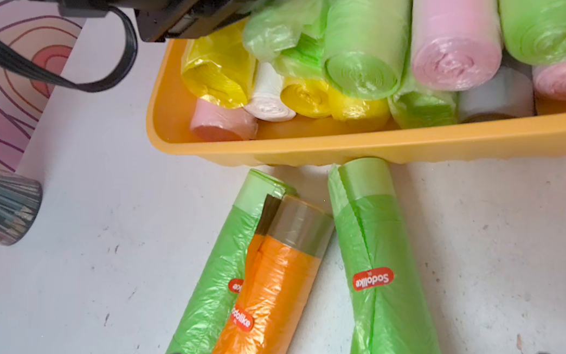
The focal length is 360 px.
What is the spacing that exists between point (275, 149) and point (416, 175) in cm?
10.1

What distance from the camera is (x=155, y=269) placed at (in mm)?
378

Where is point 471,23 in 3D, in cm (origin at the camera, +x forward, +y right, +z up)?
(16.5, 9.4, 7.2)

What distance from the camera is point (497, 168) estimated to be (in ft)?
0.71

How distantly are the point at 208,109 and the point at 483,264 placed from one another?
9.66 inches

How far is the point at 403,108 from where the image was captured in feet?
0.74

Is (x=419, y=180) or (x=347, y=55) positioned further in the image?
(x=419, y=180)

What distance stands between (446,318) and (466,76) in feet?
0.44

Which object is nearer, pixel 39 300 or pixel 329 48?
pixel 329 48

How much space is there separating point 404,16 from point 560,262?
160 millimetres

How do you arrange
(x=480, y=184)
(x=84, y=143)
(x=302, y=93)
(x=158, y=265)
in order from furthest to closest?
(x=84, y=143) > (x=158, y=265) > (x=302, y=93) > (x=480, y=184)

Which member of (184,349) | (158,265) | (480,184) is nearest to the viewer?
(480,184)

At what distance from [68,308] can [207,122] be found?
0.26 metres

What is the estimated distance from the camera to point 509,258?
0.20m

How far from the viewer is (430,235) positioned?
22.9cm

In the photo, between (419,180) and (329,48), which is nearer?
(329,48)

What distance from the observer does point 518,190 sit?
204 mm

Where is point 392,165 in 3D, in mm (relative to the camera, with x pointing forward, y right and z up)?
(261, 82, 8)

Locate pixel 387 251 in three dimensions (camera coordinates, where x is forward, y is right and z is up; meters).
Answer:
(0.206, 0.062, -0.041)

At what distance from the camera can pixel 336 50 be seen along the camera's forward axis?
0.20 meters

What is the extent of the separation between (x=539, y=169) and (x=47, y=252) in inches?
20.83

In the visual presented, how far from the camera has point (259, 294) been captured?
0.25m

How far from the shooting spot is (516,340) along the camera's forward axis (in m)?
0.18
